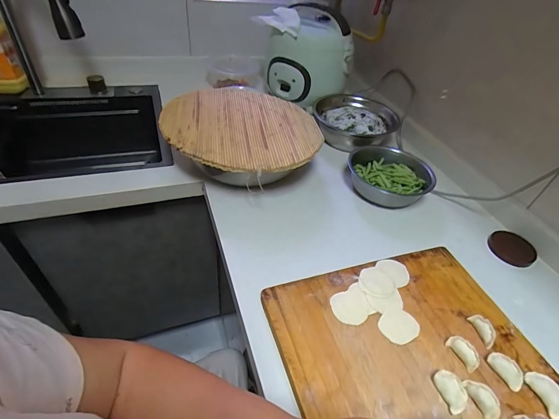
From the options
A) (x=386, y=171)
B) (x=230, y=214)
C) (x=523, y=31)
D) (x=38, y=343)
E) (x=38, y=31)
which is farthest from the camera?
(x=523, y=31)

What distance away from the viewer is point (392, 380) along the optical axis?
0.403m

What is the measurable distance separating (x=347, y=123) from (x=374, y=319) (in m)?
0.524

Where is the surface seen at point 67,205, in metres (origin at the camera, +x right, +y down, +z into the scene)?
(-0.414, -0.008, 0.617)

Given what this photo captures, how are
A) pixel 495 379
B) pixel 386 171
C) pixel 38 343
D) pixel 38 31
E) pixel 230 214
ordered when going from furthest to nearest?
1. pixel 38 31
2. pixel 386 171
3. pixel 230 214
4. pixel 495 379
5. pixel 38 343

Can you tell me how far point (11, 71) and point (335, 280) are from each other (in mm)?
956

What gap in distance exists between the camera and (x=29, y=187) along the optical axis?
61.2 cm

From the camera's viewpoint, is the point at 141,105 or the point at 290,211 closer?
the point at 290,211

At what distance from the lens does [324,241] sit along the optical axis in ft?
2.155

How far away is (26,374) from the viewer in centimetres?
22.3

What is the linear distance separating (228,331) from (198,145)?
897mm

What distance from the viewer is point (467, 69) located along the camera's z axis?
105.8cm

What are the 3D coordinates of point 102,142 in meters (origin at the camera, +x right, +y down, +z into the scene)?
(-0.555, -0.211, 0.988)

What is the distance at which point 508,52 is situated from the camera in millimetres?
1042

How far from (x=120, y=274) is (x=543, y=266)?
970mm

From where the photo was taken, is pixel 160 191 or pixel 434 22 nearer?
pixel 160 191

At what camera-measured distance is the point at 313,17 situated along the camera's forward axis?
937 millimetres

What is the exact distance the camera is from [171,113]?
0.682 meters

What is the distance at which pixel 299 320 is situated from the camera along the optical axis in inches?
17.65

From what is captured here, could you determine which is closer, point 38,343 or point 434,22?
point 38,343

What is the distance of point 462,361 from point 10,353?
0.495 meters

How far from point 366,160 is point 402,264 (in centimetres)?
30.0

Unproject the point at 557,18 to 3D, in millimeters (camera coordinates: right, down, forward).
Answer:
(855, -589, 969)
